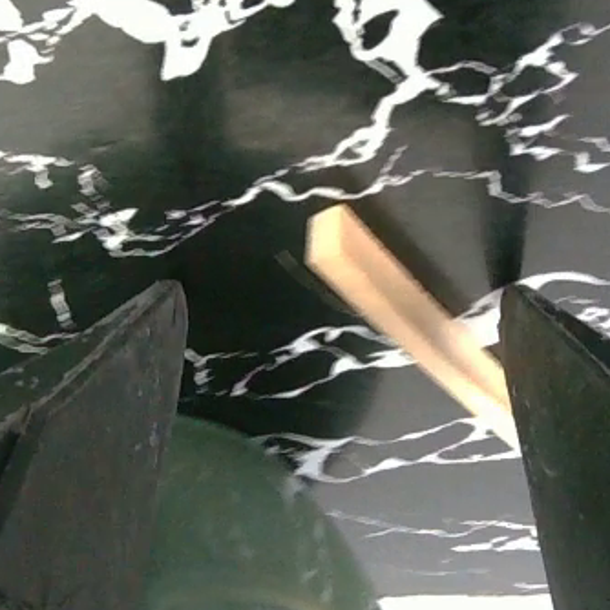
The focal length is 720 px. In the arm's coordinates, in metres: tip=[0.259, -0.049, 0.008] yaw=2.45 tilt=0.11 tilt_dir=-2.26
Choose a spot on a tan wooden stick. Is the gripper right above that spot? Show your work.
Tan wooden stick: pixel (399, 307)
Where the gripper would land: (338, 288)
Offset right in the picture ~ 0.012 m
Offset up in the picture ~ 0.005 m (measured parallel to the ground, though from here the point appears below the landing spot)
Picture right, in the arm's axes = (cos(yaw), sin(yaw)) = (cos(2.45), sin(2.45)) = (-0.770, 0.638)
Picture up, in the arm's axes = (-sin(yaw), cos(yaw)) = (-0.638, -0.770)
Move = offset right * picture right + offset up * picture up = 0.012 * (-0.770, 0.638) + 0.005 * (-0.638, -0.770) = (-0.012, 0.004) m
New position = tip + move = (0.259, -0.049) + (-0.012, 0.004) = (0.247, -0.045) m
Length of the move = sqrt((-0.012)**2 + 0.004**2) = 0.013 m
Lined up (within 0.02 m)? 0.013 < 0.02, so yes
